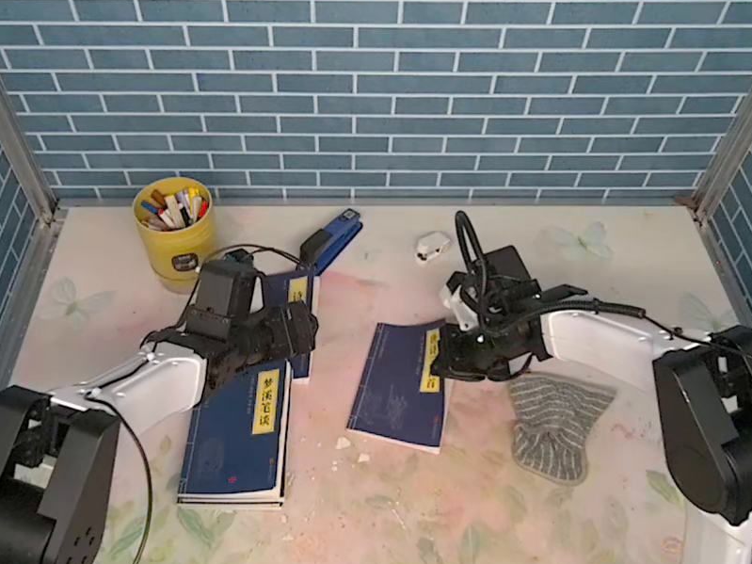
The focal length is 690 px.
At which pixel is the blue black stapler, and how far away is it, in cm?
(322, 247), 112.2 cm
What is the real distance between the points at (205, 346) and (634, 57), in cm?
78.3
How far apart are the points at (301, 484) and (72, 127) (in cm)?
69.0
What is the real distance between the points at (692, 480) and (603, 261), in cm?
65.7
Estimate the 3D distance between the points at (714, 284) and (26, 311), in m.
1.118
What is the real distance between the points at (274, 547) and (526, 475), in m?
0.341
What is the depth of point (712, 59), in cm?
105.4
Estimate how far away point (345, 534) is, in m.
0.870
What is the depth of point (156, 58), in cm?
104.7
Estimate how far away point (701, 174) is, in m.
1.244
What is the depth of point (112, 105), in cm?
111.2
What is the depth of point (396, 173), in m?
1.225
